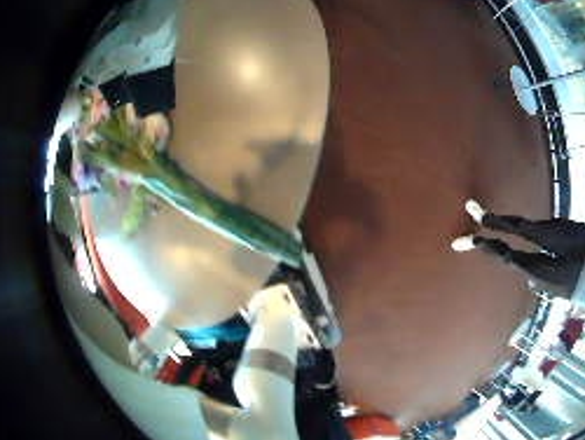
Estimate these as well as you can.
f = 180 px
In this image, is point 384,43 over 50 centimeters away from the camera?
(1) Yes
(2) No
(1)
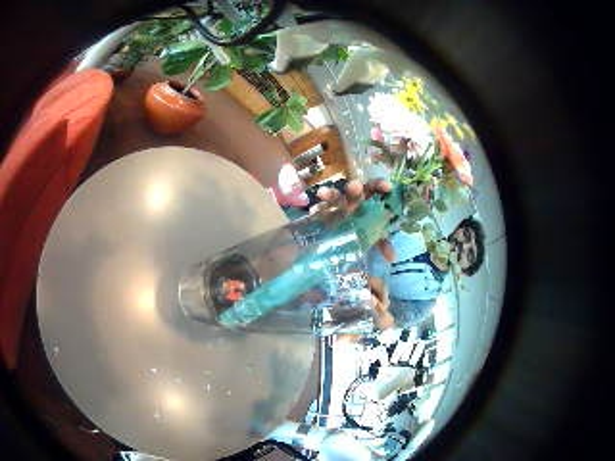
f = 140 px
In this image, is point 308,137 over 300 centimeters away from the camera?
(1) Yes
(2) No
(1)
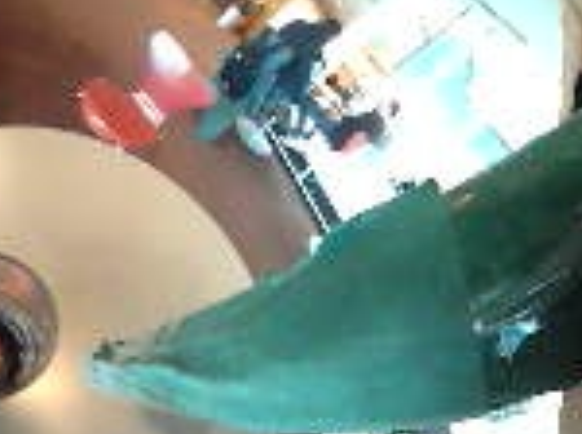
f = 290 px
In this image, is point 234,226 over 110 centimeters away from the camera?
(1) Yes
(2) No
(1)
